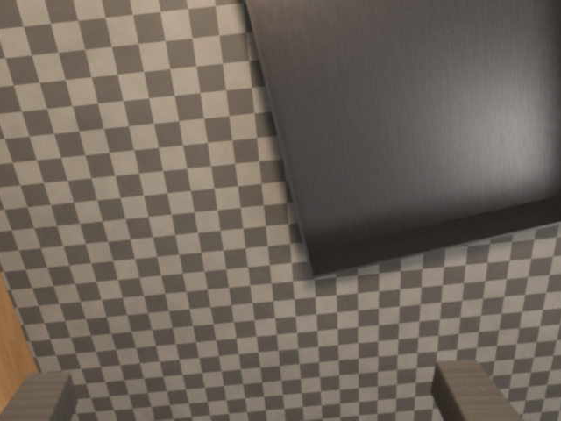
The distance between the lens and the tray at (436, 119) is 0.436 metres.
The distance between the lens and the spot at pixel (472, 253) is 0.502 metres.
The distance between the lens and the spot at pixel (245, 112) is 0.423 metres.
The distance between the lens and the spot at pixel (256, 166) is 0.445 metres.
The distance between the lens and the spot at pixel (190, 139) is 0.430 metres.
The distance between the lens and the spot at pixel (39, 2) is 0.374 metres.
